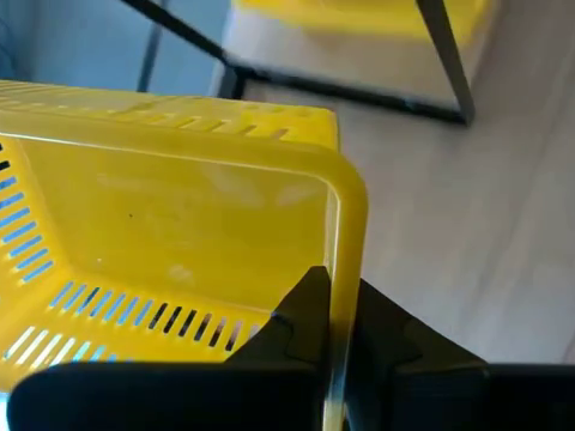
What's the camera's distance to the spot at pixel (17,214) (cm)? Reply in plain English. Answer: I'd say 18.0 cm.
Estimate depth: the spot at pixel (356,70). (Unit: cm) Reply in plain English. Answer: It's 29.4 cm away.
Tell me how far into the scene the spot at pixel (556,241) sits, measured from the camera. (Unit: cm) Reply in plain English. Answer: The camera is 23.8 cm from the spot at pixel (556,241).
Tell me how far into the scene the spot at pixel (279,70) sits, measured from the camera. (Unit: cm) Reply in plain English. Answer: Approximately 32.6 cm.
